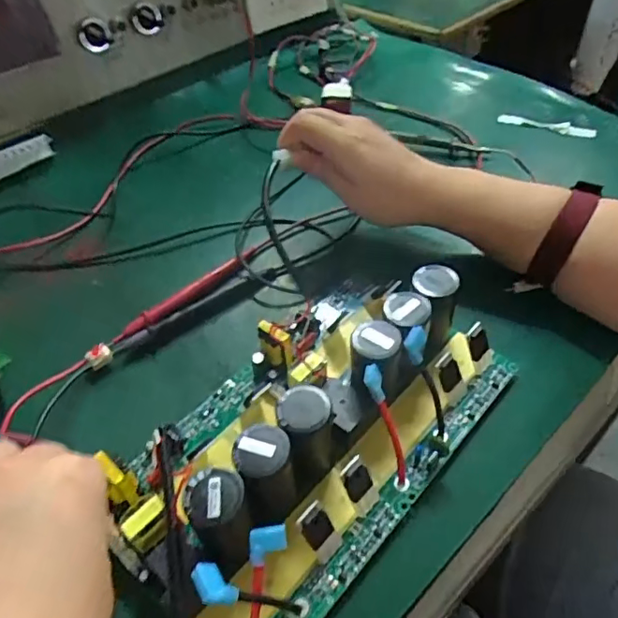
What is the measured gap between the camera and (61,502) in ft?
0.643

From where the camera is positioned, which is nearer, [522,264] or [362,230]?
[522,264]

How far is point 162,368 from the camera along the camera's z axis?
369 millimetres

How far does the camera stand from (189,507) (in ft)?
0.808

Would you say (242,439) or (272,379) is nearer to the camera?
(242,439)

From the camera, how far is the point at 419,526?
11.38 inches

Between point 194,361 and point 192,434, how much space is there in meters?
0.060

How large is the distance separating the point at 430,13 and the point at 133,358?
0.641m

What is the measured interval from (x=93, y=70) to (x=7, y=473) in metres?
0.468

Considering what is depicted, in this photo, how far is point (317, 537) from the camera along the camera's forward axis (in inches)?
10.69

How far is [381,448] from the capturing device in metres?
0.317

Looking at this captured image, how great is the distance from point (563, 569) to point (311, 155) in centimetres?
40.2

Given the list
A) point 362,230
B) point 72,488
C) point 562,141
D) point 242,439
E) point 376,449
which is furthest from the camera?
point 562,141

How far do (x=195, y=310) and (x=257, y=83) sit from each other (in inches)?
13.06

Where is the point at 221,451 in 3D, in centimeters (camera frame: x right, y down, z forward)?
(-5.2, 8.5, 32.1)

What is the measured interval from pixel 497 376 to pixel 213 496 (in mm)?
196

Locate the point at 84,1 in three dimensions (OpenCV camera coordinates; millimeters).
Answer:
(-215, -295, 520)

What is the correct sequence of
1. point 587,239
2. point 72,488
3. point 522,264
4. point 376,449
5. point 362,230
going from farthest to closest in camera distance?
1. point 362,230
2. point 522,264
3. point 587,239
4. point 376,449
5. point 72,488

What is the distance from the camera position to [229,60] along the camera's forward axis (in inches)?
23.57

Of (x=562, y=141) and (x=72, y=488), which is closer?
(x=72, y=488)

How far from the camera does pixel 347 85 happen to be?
0.561 m

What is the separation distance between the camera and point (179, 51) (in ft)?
1.973

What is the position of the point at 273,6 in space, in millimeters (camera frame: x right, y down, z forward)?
(-40, -351, 623)
